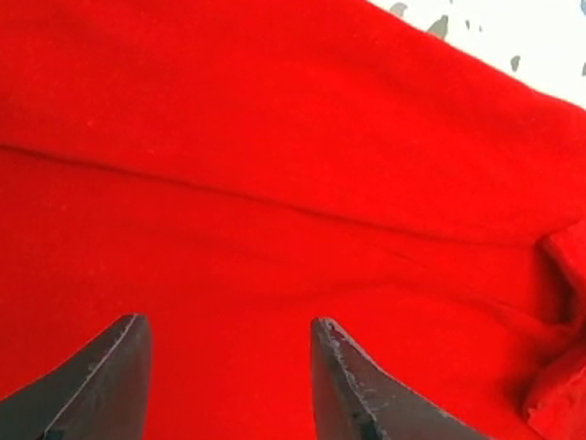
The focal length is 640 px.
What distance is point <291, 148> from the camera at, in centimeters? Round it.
About 30 centimeters from the camera.
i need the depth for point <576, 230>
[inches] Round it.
It's about 17 inches away.
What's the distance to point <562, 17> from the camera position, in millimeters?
439 millimeters, roughly.
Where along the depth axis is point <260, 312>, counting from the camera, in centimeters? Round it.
Approximately 30 centimeters.
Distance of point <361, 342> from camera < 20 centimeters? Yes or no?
no
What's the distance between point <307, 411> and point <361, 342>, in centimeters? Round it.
Approximately 5 centimeters.
